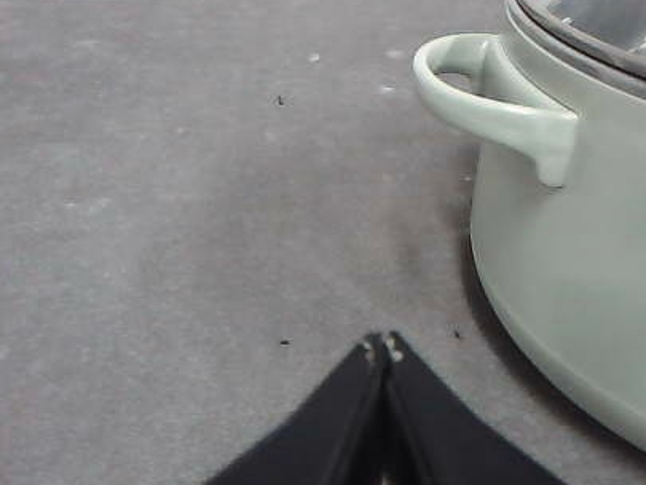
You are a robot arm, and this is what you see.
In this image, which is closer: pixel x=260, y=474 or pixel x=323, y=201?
Pixel x=260, y=474, I think.
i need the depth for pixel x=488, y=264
About 280mm from the camera.
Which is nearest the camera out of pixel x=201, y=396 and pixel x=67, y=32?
Pixel x=201, y=396 is nearer.
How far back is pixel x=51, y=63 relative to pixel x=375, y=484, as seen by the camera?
451mm behind.
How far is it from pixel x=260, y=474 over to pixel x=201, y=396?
My estimate is 210mm.
